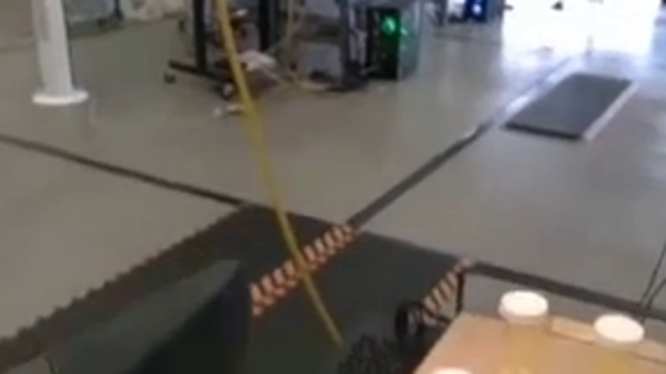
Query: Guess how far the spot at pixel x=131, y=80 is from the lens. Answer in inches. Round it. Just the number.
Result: 187
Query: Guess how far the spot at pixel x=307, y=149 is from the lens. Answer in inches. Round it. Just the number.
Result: 143
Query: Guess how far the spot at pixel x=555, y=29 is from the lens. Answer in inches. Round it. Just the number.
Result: 227
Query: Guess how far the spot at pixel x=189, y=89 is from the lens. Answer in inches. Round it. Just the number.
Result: 182
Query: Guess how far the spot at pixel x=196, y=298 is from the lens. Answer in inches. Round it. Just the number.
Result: 4
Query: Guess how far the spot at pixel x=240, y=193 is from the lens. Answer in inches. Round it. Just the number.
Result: 126
